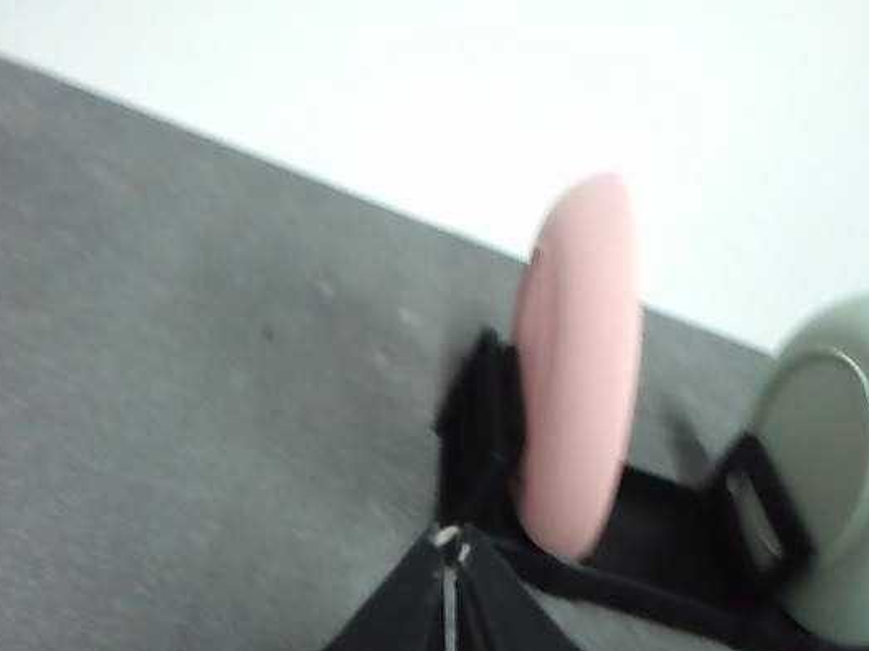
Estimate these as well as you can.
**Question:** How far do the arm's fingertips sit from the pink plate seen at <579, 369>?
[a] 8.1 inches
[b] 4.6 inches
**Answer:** [a] 8.1 inches

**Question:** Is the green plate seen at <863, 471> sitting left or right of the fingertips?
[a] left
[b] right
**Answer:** [b] right

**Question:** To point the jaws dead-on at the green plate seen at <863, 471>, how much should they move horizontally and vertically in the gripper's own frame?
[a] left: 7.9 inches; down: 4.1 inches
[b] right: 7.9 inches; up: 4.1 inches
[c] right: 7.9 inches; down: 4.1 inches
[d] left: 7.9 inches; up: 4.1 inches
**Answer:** [c] right: 7.9 inches; down: 4.1 inches

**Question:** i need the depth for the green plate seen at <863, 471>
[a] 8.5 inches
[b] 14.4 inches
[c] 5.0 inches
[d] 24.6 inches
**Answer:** [b] 14.4 inches

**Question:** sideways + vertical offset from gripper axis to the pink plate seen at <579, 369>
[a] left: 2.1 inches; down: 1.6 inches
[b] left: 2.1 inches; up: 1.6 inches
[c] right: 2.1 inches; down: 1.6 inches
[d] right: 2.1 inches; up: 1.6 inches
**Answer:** [c] right: 2.1 inches; down: 1.6 inches

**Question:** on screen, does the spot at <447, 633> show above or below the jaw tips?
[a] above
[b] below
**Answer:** [b] below

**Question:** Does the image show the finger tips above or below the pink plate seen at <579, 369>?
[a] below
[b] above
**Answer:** [a] below

